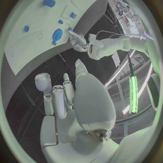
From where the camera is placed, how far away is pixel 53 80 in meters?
0.746

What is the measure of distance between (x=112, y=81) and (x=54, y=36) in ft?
10.471

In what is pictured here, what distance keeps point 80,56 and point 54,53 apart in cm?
71.9

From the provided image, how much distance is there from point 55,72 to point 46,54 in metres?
0.603

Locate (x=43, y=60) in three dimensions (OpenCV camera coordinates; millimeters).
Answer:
(-257, -117, 254)

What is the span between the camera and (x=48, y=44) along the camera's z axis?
190 millimetres

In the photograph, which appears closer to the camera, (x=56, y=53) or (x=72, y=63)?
(x=56, y=53)

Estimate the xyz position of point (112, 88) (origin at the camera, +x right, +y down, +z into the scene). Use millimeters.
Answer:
(2086, 385, 2481)

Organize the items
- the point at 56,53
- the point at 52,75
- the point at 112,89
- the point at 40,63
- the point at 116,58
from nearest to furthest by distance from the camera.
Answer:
the point at 40,63, the point at 56,53, the point at 52,75, the point at 116,58, the point at 112,89

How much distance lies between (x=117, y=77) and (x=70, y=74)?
9.303ft

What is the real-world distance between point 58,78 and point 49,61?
12.38 inches

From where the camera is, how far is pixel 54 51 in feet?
1.010

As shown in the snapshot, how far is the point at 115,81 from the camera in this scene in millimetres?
2408

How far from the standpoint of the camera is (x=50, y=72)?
72.1 cm

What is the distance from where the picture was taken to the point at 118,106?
198.2 centimetres

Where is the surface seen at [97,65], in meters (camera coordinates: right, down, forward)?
(0.408, -0.289, 1.013)

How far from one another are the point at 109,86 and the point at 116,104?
0.986 metres

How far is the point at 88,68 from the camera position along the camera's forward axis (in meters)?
1.042

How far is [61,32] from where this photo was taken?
0.189 meters

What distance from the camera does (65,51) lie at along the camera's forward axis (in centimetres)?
92.0

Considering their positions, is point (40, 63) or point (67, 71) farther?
point (67, 71)

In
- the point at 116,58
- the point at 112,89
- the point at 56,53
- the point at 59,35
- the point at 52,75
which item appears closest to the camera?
the point at 59,35

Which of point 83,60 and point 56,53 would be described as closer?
point 56,53
